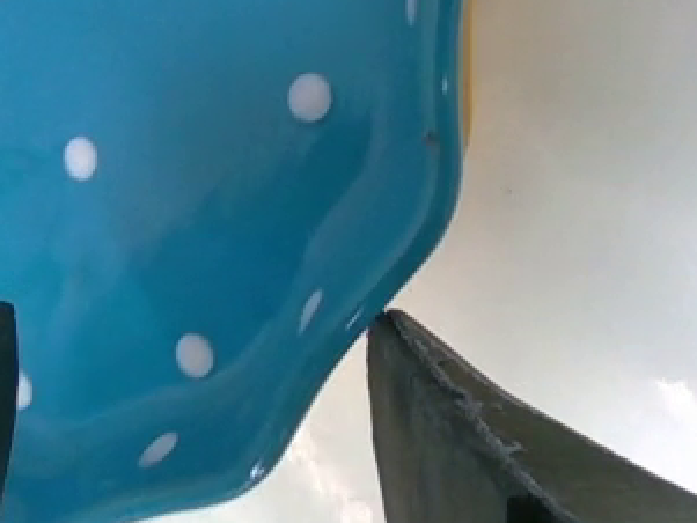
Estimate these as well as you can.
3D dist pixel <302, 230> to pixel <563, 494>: 8 centimeters.
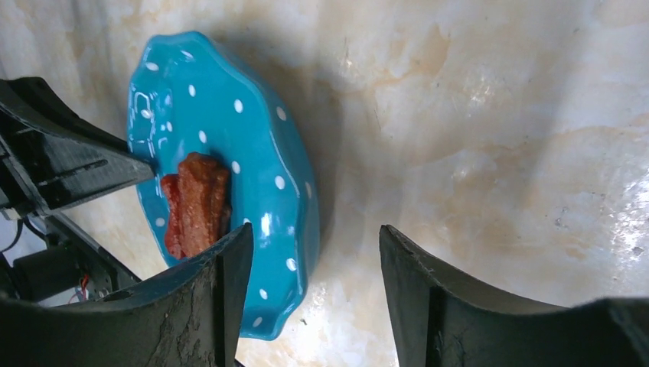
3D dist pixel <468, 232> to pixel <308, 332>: 14 centimeters.
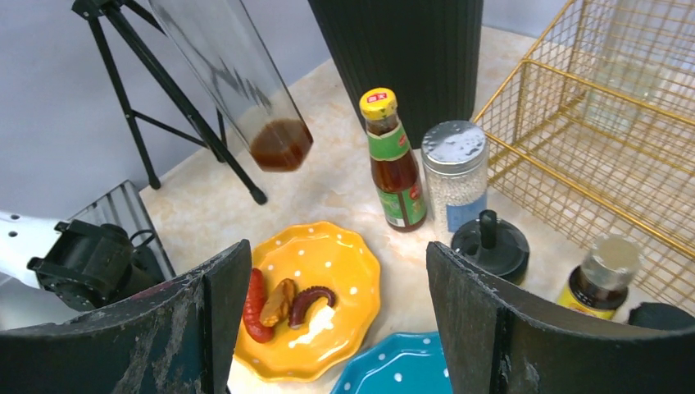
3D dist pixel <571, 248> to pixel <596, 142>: 16 centimeters.
